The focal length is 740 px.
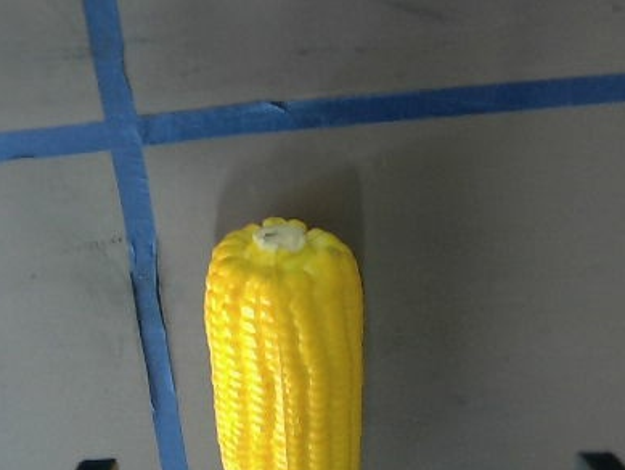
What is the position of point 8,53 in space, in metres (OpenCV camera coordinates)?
(-0.093, -0.055, 0.222)

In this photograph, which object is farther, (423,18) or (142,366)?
(142,366)

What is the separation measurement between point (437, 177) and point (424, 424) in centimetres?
10.4

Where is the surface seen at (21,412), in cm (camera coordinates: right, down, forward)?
(-10.9, 6.7, 27.8)

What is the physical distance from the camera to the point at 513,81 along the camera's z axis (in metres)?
0.242

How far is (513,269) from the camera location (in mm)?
272

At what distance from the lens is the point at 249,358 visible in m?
0.227

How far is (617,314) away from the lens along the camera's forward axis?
0.285 m

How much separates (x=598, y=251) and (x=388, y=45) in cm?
11.0

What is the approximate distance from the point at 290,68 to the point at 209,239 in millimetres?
65

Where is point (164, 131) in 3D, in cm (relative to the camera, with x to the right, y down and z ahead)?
(-4.8, -3.4, 23.8)

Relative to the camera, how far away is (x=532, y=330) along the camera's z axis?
28.5cm

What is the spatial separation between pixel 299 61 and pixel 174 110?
4.3 centimetres

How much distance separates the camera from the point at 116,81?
229 mm

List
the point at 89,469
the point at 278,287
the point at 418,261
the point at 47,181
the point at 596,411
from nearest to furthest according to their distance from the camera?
the point at 89,469, the point at 278,287, the point at 47,181, the point at 418,261, the point at 596,411

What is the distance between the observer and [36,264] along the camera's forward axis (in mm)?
253

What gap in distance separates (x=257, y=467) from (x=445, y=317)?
8.7 cm

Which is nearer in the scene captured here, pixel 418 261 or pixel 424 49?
pixel 424 49

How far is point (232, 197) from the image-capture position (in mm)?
250

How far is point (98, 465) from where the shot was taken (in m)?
0.141

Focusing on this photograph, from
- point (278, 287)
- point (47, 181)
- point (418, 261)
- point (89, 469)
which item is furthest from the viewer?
point (418, 261)
